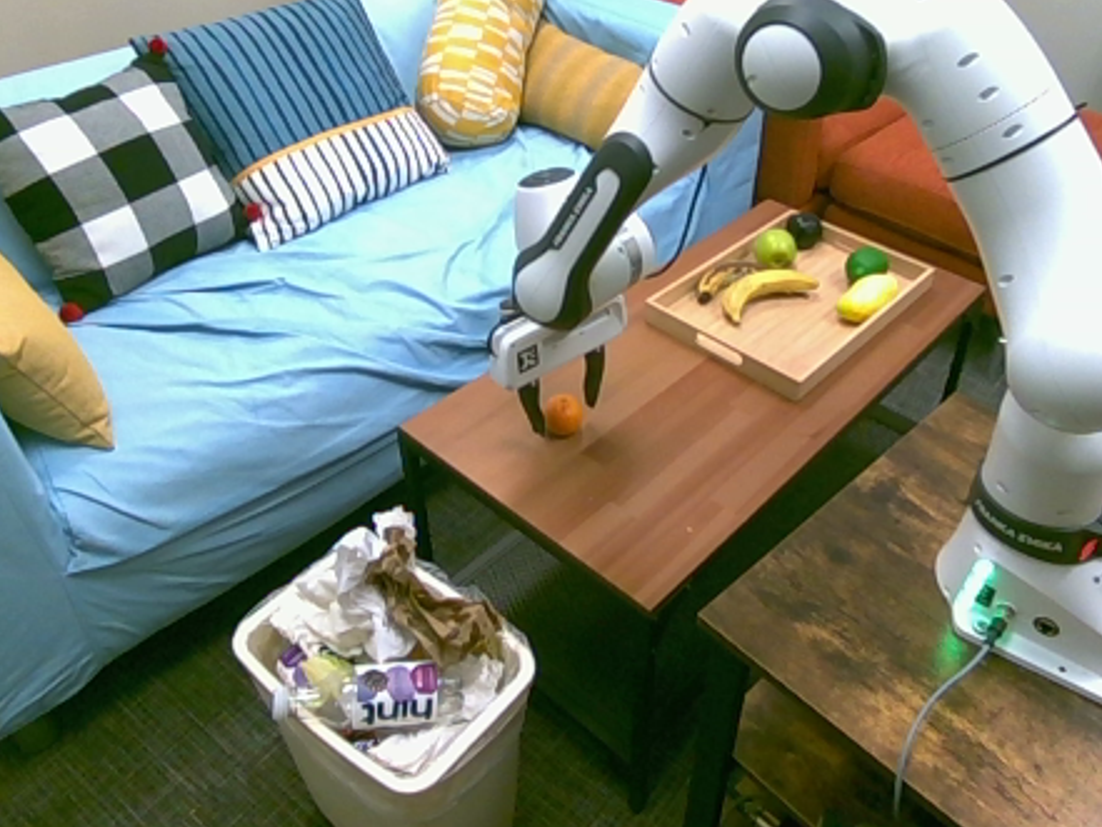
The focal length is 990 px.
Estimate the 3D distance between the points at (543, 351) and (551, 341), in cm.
1.6
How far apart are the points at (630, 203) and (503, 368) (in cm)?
32.4
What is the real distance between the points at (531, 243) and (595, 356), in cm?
21.8
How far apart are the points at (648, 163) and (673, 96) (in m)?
0.07
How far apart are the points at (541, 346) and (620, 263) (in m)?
0.19
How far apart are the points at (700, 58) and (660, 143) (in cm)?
9.1
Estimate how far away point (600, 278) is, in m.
1.06
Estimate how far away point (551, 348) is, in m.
1.24
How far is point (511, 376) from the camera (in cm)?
121.0
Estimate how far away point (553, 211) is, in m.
1.14
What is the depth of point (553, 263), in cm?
103.8
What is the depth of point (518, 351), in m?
1.20
